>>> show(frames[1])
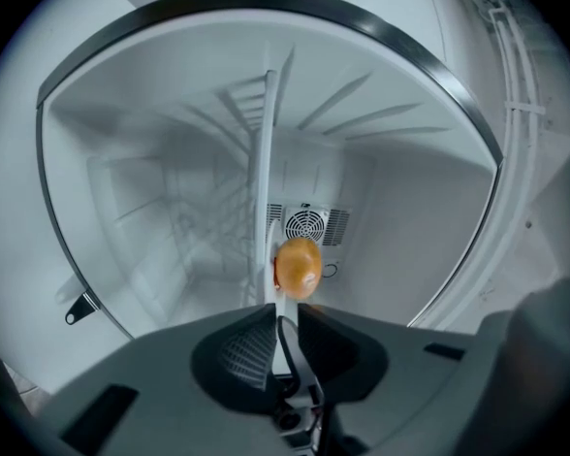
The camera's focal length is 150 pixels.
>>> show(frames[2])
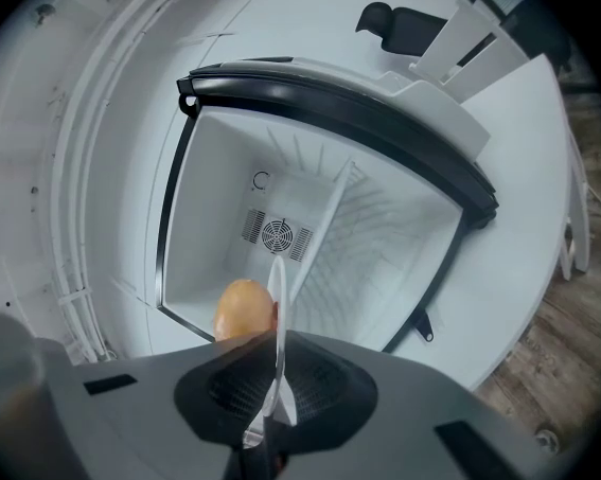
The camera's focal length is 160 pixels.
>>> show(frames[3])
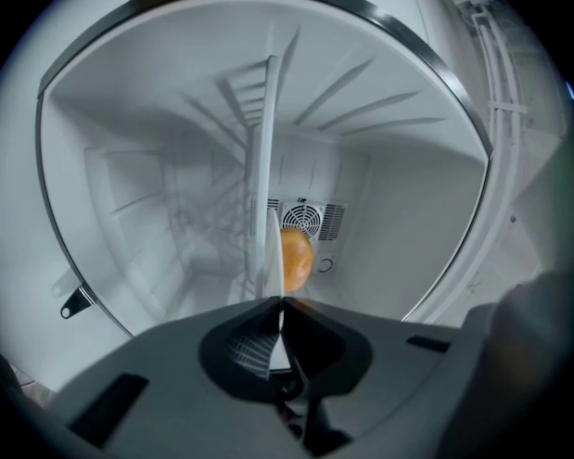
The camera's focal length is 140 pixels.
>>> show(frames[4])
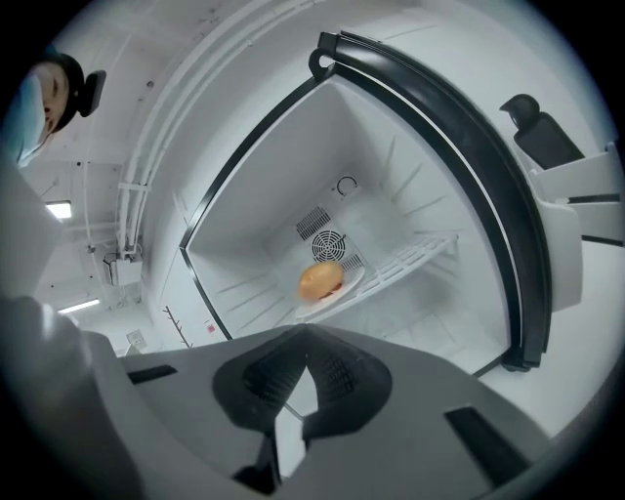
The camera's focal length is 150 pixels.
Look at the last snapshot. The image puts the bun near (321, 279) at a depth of 25.2cm.
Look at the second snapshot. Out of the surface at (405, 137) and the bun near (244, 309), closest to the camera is the bun near (244, 309).
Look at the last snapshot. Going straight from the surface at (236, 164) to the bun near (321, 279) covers 22.1cm.
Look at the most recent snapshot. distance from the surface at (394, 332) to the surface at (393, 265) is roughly 19.7cm
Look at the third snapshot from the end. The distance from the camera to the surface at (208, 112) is 18.4cm.
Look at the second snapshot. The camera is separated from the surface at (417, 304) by 21.1cm.
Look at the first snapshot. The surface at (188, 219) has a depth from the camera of 26.4cm.
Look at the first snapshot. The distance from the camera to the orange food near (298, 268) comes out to 15.2cm.
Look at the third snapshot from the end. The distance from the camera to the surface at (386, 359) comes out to 6.2cm.
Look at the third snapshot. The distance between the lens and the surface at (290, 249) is 16.2cm.
